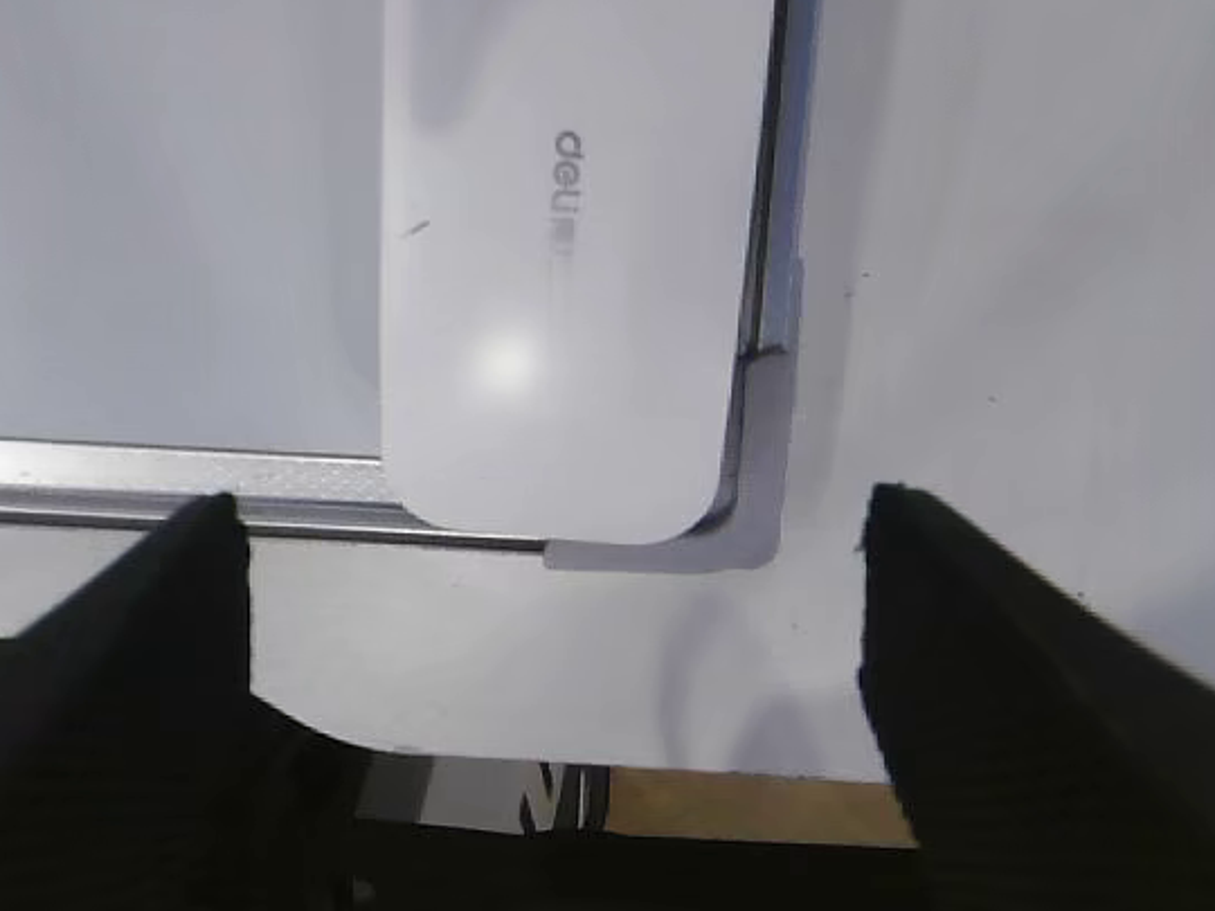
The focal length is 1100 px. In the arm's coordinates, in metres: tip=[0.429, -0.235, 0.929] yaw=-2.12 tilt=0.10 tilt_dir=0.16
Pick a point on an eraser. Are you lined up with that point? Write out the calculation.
Eraser: pixel (579, 169)
Spot straight below the gripper: (570, 335)
Error right in the picture ~ 0.001 m
Error up in the picture ~ 0.027 m
Picture right, in the arm's axes = (cos(yaw), sin(yaw)) = (cos(-2.12), sin(-2.12)) = (-0.522, -0.853)
Picture up, in the arm's axes = (-sin(yaw), cos(yaw)) = (0.853, -0.522)
Move = error right * picture right + error up * picture up = 0.001 * (-0.522, -0.853) + 0.027 * (0.853, -0.522) = (0.023, -0.015) m
New position = tip + move = (0.429, -0.235) + (0.023, -0.015) = (0.452, -0.250) m
Length of the move = sqrt(0.023**2 + (-0.015)**2) = 0.027 m
Lined up (within 0.02 m)? 0.027 >= 0.02, so no
